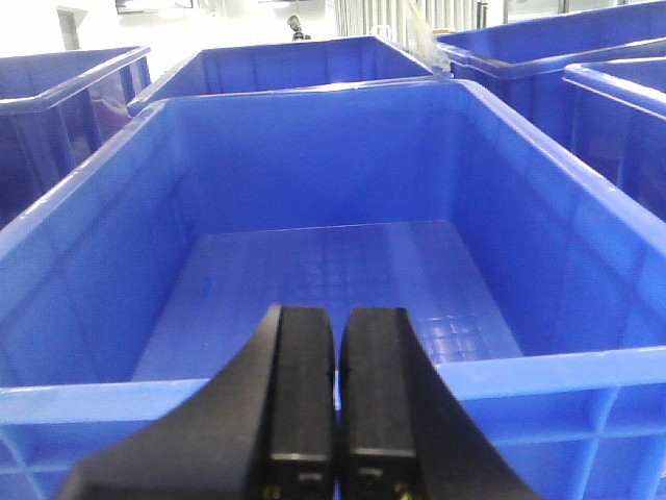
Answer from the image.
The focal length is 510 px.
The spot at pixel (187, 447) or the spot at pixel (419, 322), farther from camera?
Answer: spot at pixel (419, 322)
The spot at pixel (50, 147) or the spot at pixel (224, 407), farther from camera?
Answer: spot at pixel (50, 147)
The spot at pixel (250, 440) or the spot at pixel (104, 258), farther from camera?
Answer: spot at pixel (104, 258)
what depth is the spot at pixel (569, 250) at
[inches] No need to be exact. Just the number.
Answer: 12
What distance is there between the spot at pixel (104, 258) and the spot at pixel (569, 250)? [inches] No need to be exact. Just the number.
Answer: 12
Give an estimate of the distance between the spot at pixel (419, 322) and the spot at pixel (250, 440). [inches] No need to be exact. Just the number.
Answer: 15
